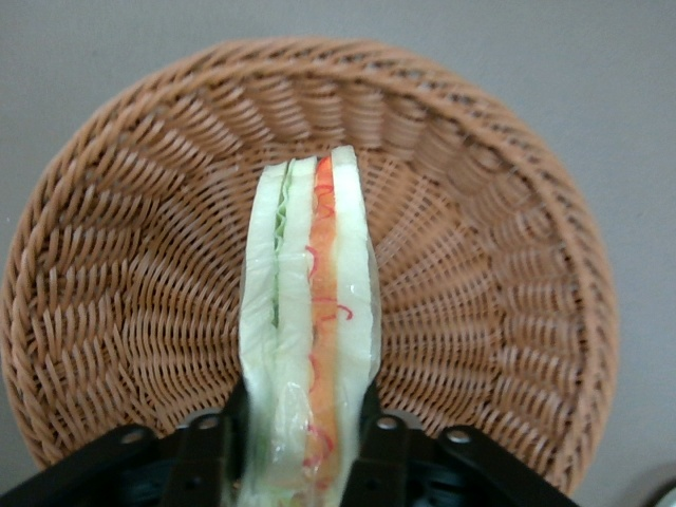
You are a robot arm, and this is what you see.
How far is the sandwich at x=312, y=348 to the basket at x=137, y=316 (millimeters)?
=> 146 millimetres.
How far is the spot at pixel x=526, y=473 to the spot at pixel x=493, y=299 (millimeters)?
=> 146 millimetres.
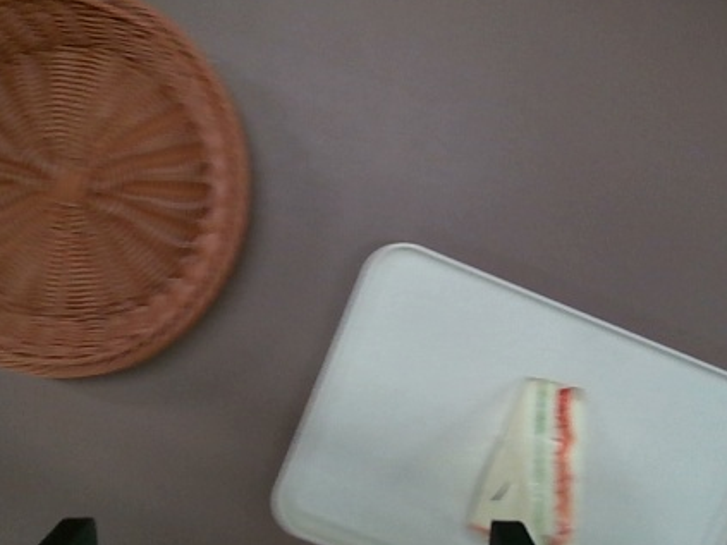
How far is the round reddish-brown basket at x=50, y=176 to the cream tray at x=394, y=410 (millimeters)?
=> 338 millimetres.
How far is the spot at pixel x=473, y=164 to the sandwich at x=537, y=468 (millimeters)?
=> 260 millimetres.
